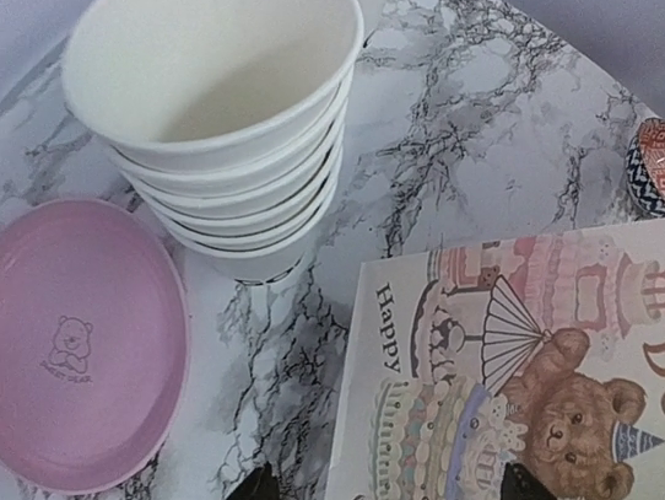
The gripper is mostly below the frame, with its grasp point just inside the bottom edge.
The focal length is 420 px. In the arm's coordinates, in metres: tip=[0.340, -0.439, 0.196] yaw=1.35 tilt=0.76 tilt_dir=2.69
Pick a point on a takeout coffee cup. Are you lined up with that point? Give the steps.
Takeout coffee cup: pixel (196, 68)
Going straight down, the gripper lands at: (335, 433)
Error right in the image ≈ -0.070 m
Error up in the image ≈ 0.140 m
Image right, in the arm's axes = (cos(yaw), sin(yaw)) = (cos(1.35), sin(1.35)) = (0.219, 0.976)
Image up, in the arm's axes = (-sin(yaw), cos(yaw)) = (-0.976, 0.219)
Move = error right × image right + error up × image up = -0.070 × (0.219, 0.976) + 0.140 × (-0.976, 0.219) = (-0.152, -0.038) m
Target = tip + move = (0.340, -0.439) + (-0.152, -0.038) = (0.188, -0.477) m
Length of the move = √((-0.152)² + (-0.038)²) = 0.157 m
Lined up (within 0.02 m)? 0.157 ≥ 0.02, so no
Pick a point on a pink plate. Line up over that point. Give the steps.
Pink plate: pixel (87, 312)
Going straight down, the gripper lands at: (335, 433)
Error right in the image ≈ -0.177 m
Error up in the image ≈ 0.070 m
Image right, in the arm's axes = (cos(yaw), sin(yaw)) = (cos(1.35), sin(1.35)) = (0.219, 0.976)
Image up, in the arm's axes = (-sin(yaw), cos(yaw)) = (-0.976, 0.219)
Move = error right × image right + error up × image up = -0.177 × (0.219, 0.976) + 0.070 × (-0.976, 0.219) = (-0.107, -0.157) m
Target = tip + move = (0.340, -0.439) + (-0.107, -0.157) = (0.233, -0.596) m
Length of the move = √((-0.107)² + (-0.157)²) = 0.190 m
Already lined up (within 0.02 m)? 0.190 ≥ 0.02, so no
